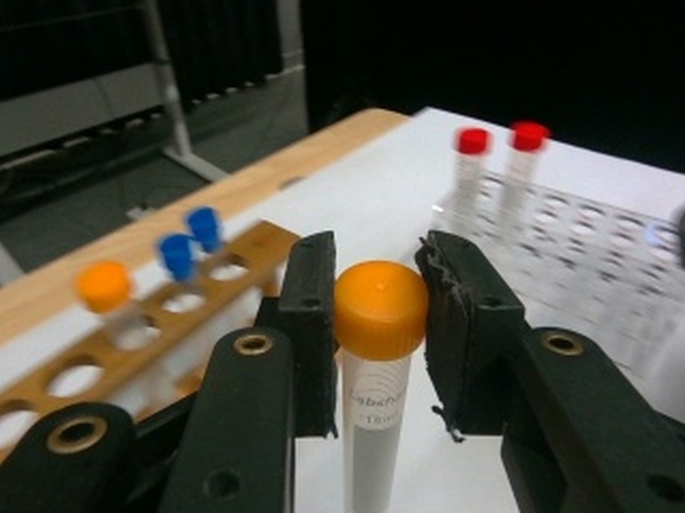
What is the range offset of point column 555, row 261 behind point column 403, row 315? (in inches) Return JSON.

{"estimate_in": 8.0}

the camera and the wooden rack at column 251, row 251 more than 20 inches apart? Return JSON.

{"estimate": false}

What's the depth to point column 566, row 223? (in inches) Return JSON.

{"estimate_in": 12.3}

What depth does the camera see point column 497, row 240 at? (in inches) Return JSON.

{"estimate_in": 12.0}

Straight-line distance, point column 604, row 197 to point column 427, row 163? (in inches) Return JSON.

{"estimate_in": 7.2}

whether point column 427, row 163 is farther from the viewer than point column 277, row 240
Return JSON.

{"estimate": true}

